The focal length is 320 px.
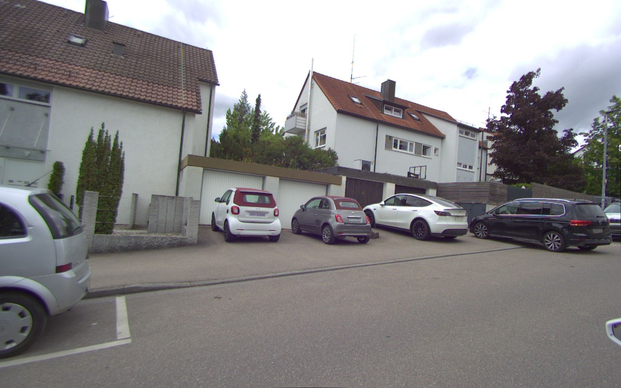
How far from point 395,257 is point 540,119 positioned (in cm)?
2748

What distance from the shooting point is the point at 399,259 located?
26.6 feet

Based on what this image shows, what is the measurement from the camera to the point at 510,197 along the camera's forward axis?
16.8m

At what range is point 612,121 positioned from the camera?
27.4 m

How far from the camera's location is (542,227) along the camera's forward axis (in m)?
10.5

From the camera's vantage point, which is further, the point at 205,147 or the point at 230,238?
the point at 205,147

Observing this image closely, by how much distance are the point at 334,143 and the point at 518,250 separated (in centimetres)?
1378

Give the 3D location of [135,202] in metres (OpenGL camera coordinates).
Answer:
(-7.38, -0.24, -13.23)

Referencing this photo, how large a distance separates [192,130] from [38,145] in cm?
635

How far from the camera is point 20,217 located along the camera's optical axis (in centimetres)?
311

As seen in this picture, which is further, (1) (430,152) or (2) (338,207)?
(1) (430,152)

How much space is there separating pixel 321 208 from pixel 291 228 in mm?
2048

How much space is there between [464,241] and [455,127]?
16908 mm

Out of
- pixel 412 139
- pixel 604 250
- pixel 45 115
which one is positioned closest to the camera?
pixel 604 250

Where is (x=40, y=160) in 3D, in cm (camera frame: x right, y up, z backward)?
(-1010, 127, -1182)

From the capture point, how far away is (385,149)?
23.8 m

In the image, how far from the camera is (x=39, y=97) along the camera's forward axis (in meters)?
12.0

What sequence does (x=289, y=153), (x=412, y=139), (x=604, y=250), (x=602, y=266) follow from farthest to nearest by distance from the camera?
(x=412, y=139) → (x=289, y=153) → (x=604, y=250) → (x=602, y=266)

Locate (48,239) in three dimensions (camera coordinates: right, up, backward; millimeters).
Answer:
(-2638, -413, -3179)

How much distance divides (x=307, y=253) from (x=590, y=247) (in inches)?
378

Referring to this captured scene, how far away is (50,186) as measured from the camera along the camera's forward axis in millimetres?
11495

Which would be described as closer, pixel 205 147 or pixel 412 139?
pixel 205 147

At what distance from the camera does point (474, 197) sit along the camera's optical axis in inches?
632
